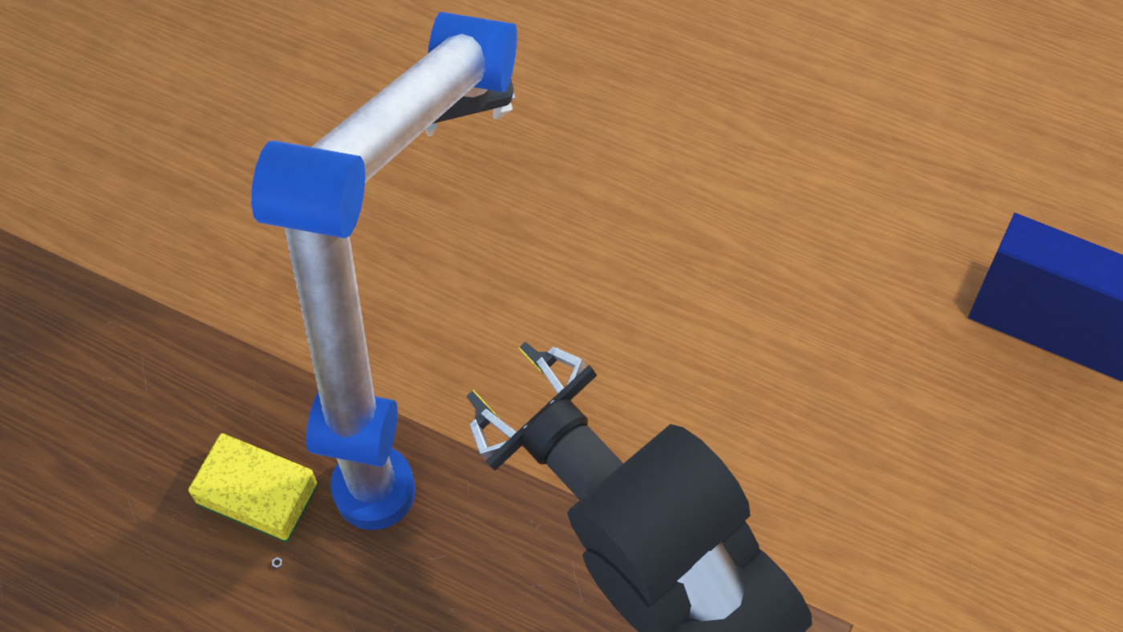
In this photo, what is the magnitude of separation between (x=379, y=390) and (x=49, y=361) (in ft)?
2.768

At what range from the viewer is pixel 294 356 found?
2.568 metres

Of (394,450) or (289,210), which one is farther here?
(394,450)

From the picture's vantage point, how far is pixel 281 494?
5.312 feet

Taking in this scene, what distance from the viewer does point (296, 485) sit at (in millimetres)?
1623

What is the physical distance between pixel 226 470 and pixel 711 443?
1031 millimetres

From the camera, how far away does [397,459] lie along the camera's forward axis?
164.0 cm

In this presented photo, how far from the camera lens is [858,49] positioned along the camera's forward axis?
9.283 feet

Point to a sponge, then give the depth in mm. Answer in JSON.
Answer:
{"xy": [253, 487], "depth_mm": 1623}

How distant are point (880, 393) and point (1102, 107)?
70.1 centimetres

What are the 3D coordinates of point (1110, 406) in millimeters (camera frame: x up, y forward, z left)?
(-143, 2496, -871)

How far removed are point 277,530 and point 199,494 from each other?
9.1 centimetres

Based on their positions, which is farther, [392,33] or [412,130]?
[392,33]

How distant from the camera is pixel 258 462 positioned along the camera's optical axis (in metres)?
1.636

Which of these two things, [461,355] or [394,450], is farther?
[461,355]

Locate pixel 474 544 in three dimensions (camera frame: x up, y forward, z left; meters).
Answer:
(-0.237, 1.632, 0.090)

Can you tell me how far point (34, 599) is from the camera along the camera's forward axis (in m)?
1.615

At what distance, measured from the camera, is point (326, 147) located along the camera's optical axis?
123.2 centimetres
